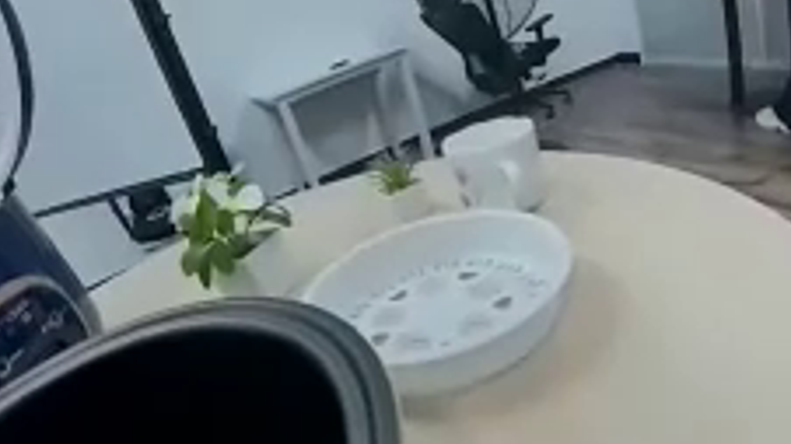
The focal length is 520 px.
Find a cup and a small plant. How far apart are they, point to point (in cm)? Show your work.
Cup: pixel (491, 159), depth ≈ 50.4 cm
Small plant: pixel (222, 215), depth ≈ 48.0 cm
Difference across the image ≈ 26.3 cm
Depth difference = 50.4 - 48.0 = 2.4 cm
Straight-line distance = √(difference across the image² + depth difference²) = √(26.3² + 2.4²) = 26.4 cm
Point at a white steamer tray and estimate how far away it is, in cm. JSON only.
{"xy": [453, 302], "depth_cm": 42.8}
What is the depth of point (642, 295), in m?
0.365
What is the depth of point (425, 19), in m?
3.119
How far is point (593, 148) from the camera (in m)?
2.645
